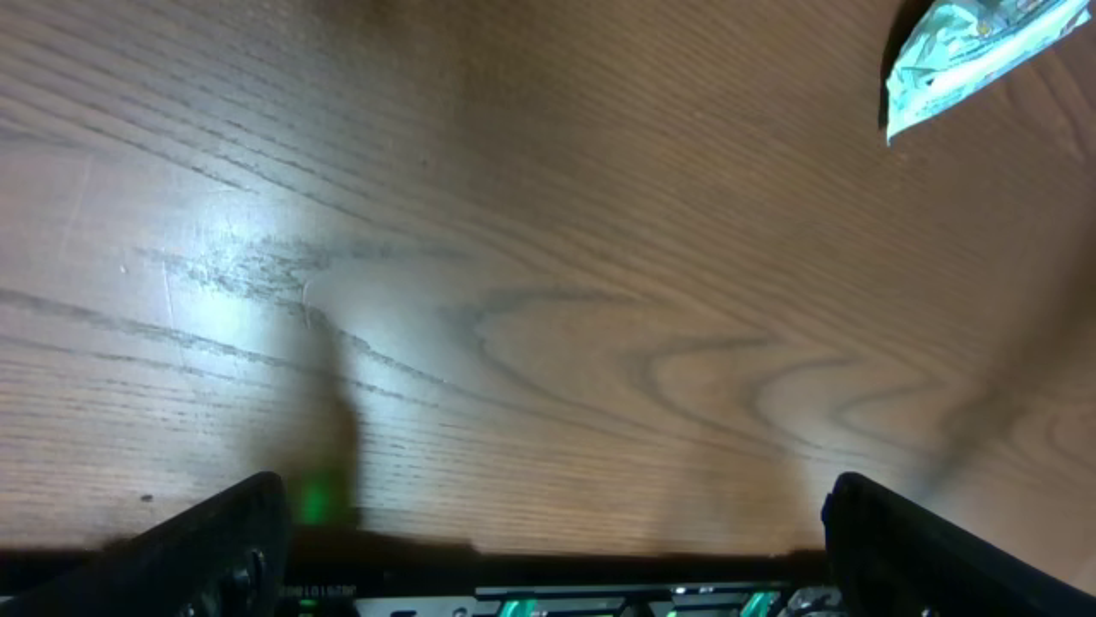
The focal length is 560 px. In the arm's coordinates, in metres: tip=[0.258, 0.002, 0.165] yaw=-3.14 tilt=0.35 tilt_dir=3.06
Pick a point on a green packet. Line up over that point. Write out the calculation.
Green packet: pixel (976, 36)
Spot straight below the gripper: (410, 206)
Error right in the image ≈ 0.289 m
Error up in the image ≈ 0.069 m
Image right, in the arm's axes = (cos(yaw), sin(yaw)) = (cos(-3.14), sin(-3.14)) = (-1.000, -0.002)
Image up, in the arm's axes = (-sin(yaw), cos(yaw)) = (0.002, -1.000)
Move = error right * image right + error up * image up = 0.289 * (-1.000, -0.002) + 0.069 * (0.002, -1.000) = (-0.289, -0.070) m
Target = tip + move = (0.258, 0.002) + (-0.289, -0.070) = (-0.031, -0.068) m
Length of the move = sqrt((-0.289)^2 + (-0.070)^2) = 0.297 m
Lined up to begin with (within 0.02 m)? 0.297 >= 0.02, so no
